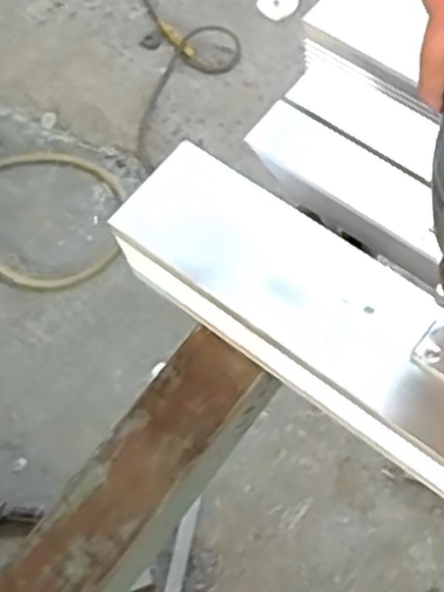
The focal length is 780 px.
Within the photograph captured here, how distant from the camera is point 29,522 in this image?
1.107m

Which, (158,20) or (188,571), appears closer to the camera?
(188,571)

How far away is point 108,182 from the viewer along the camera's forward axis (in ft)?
4.449

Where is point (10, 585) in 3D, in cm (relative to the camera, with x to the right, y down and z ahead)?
(-17.0, 23.4, 63.5)

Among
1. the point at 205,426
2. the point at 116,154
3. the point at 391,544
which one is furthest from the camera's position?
the point at 116,154

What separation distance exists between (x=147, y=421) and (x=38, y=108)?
0.916 meters

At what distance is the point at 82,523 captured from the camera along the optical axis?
64.7 centimetres

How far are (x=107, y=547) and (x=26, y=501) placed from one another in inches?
20.53

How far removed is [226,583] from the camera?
1.036 meters

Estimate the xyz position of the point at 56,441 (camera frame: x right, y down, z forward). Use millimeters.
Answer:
(-242, 215, 1161)

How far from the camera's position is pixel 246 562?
1043 mm

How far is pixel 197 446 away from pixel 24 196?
81.1 cm

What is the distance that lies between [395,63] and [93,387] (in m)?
0.683

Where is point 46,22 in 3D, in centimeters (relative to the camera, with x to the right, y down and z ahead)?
(-32.0, -50.4, 148.1)

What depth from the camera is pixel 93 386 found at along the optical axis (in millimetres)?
1191

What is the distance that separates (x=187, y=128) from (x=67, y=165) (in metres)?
0.216

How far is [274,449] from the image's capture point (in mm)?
1104

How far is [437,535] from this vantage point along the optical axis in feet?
3.313

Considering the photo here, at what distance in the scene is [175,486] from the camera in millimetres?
652

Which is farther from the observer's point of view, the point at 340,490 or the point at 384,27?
the point at 340,490

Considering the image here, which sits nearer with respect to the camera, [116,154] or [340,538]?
[340,538]

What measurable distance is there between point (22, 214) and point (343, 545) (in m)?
0.746

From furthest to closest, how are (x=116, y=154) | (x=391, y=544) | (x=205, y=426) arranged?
(x=116, y=154), (x=391, y=544), (x=205, y=426)
